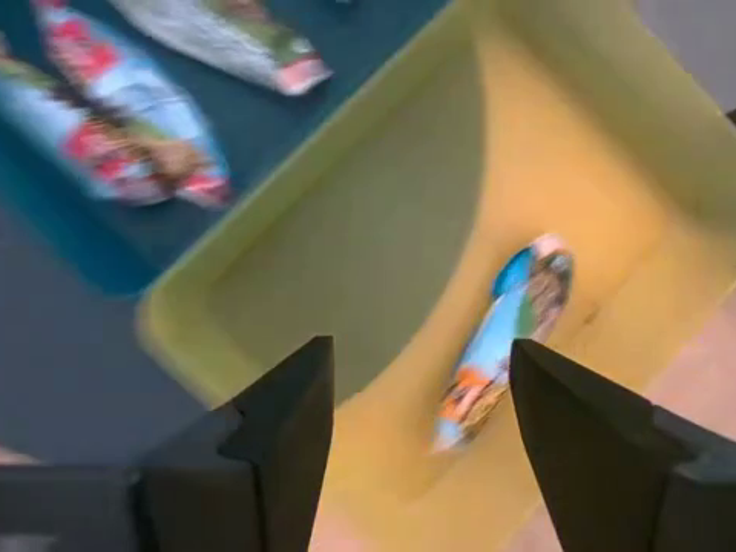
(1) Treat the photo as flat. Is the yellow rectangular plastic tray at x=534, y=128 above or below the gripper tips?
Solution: In the photo, the yellow rectangular plastic tray at x=534, y=128 is above the gripper tips.
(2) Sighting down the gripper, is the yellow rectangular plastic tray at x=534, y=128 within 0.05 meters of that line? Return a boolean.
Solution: false
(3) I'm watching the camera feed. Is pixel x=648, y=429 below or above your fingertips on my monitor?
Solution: Pixel x=648, y=429 appears below the fingertips in the shot.
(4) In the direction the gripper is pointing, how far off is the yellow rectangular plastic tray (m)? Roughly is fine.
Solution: 0.22 meters in the pointing direction.
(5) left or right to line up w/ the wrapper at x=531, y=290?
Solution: Right!
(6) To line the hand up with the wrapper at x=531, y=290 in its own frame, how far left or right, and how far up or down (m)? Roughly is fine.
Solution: You'd move 0.08 meters to the right and 0.05 meters down.
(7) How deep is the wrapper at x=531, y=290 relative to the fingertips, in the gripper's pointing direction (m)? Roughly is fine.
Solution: Still 0.16 meters.
